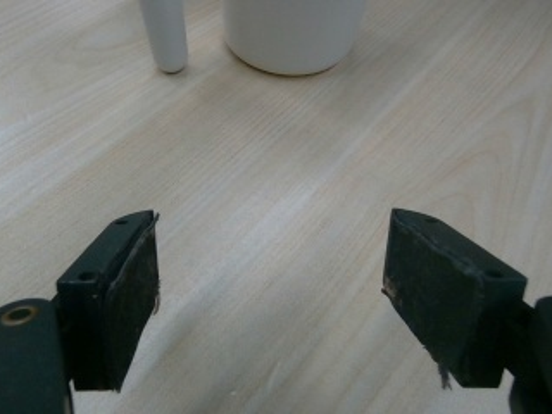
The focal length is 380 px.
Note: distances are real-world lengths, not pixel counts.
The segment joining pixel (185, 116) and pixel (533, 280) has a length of 15.4 cm.
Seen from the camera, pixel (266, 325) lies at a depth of 12.4 cm.
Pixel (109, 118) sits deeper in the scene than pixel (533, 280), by 2.4 cm.
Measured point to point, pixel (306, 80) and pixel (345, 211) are 7.8 cm apart.
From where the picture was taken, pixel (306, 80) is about 19.2 cm away.
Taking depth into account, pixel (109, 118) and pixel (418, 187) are 14.0 cm apart.
